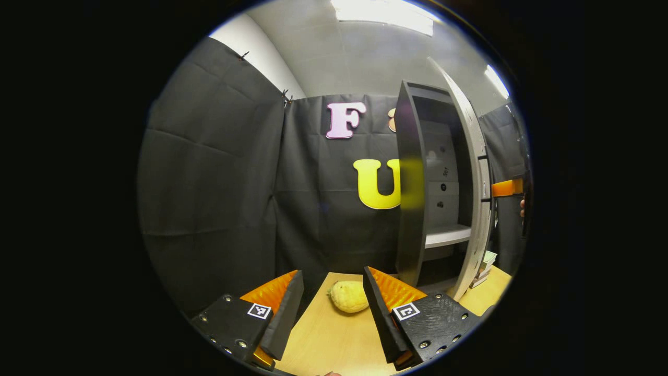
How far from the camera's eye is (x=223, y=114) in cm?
86.5

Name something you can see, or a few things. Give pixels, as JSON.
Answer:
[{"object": "cabinet", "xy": [418, 183]}, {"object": "yellow fruit", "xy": [348, 296]}]

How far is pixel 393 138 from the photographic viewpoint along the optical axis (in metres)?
1.090

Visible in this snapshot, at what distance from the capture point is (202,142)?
0.765 metres

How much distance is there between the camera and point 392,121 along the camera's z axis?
1.094 meters

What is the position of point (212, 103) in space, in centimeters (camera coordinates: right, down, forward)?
(-80.6, -66.4, 74.4)

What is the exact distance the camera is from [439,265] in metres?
0.601

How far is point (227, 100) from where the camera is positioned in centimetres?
85.7

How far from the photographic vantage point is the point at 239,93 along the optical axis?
3.093 feet

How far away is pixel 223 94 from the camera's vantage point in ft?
2.634
